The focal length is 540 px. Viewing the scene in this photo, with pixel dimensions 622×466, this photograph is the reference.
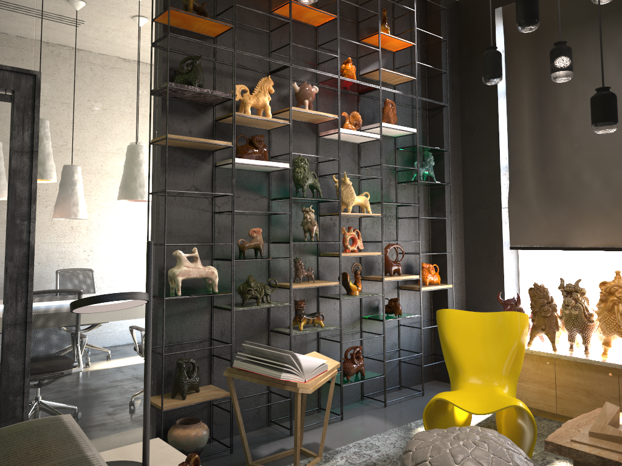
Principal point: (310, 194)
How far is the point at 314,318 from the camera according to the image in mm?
4160

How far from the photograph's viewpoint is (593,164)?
457 centimetres

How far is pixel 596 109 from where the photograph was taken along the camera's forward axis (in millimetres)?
2748

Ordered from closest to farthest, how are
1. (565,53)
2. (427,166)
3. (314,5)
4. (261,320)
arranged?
1. (565,53)
2. (261,320)
3. (314,5)
4. (427,166)

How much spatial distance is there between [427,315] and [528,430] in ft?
6.68

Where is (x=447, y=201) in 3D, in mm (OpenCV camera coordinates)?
(1366, 77, 5384)

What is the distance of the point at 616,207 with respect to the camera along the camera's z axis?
14.5 ft

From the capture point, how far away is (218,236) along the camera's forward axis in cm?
389

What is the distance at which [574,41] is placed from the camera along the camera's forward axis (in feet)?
15.5

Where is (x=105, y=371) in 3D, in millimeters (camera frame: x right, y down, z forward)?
(-1296, 1120, 3386)

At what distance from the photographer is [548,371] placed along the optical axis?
4174mm

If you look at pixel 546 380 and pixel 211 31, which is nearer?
pixel 211 31

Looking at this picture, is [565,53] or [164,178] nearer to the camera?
[565,53]

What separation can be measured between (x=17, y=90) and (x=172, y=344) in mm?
1859

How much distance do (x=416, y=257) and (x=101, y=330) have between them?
10.0 feet

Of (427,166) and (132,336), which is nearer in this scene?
(132,336)

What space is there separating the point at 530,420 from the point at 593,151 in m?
2.42

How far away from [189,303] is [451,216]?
2.75 metres

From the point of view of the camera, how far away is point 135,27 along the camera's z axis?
366 cm

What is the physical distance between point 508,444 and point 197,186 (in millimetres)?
2501

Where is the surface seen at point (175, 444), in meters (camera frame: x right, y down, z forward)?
(-0.85, 1.57, 3.37)

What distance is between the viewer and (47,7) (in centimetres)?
331

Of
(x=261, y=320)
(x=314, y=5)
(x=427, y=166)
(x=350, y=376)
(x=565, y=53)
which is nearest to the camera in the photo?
(x=565, y=53)
